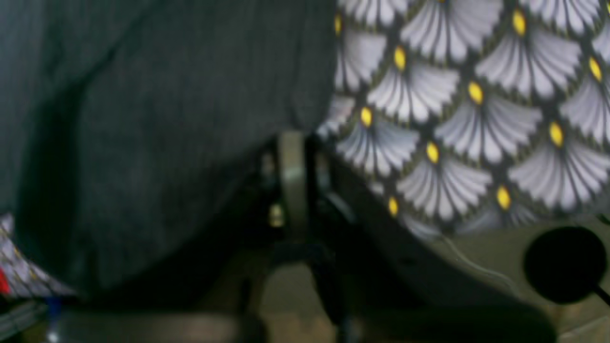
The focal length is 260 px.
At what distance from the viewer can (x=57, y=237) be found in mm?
162

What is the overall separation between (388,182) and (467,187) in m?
0.027

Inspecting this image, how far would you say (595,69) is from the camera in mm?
79

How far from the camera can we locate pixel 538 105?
0.085m

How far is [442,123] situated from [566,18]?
4.6cm

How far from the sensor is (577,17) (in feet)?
0.259

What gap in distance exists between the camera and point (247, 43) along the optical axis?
0.114 metres

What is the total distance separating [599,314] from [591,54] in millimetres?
954

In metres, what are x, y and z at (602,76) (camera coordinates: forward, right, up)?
(0.079, 0.092, 0.029)

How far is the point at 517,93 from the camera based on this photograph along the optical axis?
0.086 meters

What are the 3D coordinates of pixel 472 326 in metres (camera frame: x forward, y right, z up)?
(0.039, 0.025, -0.023)

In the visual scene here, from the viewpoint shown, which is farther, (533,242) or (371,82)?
(533,242)

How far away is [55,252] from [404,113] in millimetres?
218

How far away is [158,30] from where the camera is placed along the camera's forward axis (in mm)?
131

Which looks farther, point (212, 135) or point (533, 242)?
point (533, 242)

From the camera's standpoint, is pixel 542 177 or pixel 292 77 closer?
pixel 542 177

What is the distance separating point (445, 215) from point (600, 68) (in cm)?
6.5

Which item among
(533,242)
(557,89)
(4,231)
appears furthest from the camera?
(533,242)

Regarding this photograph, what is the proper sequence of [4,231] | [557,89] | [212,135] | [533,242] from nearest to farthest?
[557,89], [212,135], [4,231], [533,242]

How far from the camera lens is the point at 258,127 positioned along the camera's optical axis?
0.384ft

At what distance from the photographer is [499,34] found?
8.6 centimetres

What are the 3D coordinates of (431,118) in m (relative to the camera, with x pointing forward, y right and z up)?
(0.096, 0.046, 0.020)

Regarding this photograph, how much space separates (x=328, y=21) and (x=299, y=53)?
1.7cm
